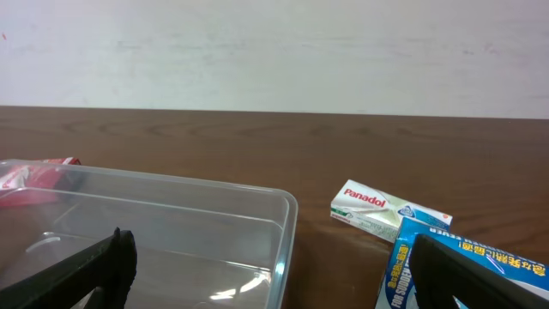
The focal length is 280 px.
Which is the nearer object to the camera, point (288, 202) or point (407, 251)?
point (407, 251)

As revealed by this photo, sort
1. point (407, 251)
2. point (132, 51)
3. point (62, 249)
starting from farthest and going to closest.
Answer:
point (132, 51)
point (62, 249)
point (407, 251)

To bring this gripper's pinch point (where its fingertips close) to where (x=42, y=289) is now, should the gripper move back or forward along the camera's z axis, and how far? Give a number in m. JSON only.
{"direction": "back", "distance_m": 0.036}

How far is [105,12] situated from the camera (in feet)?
1.802

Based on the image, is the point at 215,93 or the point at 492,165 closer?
the point at 492,165

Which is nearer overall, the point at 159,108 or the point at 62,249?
the point at 62,249

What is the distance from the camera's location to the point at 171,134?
548mm

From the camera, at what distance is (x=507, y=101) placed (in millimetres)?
534

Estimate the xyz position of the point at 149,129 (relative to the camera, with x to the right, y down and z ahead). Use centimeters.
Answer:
(-25.1, -5.0, 56.9)

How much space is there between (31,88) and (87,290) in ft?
2.725

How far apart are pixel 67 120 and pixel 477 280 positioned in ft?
2.484

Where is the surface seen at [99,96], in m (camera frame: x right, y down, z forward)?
(-0.407, -0.134, 0.653)

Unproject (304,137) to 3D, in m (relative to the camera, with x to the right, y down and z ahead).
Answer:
(0.060, -0.029, 0.523)

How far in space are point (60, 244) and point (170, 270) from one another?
0.143 m

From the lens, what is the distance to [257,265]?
28.5cm

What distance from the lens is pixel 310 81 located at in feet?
1.846

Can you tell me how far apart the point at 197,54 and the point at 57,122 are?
352mm

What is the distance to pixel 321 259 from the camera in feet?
0.961

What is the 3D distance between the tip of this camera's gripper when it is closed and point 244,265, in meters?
0.212

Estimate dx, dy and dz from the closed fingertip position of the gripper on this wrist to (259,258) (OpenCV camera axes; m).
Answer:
(-0.012, 0.071, 0.184)

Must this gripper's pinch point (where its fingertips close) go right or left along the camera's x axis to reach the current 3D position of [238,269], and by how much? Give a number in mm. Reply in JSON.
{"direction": "left", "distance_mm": 34}

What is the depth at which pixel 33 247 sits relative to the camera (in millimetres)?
314

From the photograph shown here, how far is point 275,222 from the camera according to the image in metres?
0.249

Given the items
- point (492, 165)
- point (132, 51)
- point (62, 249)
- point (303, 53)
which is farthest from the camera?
point (132, 51)

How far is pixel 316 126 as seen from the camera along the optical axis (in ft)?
1.840

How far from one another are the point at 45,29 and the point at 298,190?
63.9 cm

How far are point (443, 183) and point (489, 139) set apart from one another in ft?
0.650
